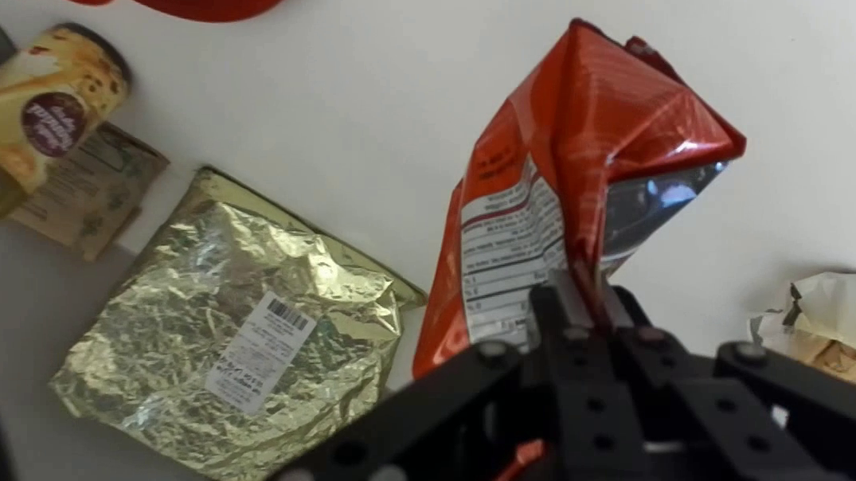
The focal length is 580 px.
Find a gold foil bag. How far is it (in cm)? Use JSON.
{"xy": [228, 362], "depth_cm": 56.9}
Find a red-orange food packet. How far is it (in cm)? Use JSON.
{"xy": [606, 145], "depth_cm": 15.8}
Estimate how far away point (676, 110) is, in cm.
16.6
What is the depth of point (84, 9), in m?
0.465
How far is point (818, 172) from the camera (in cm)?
35.7
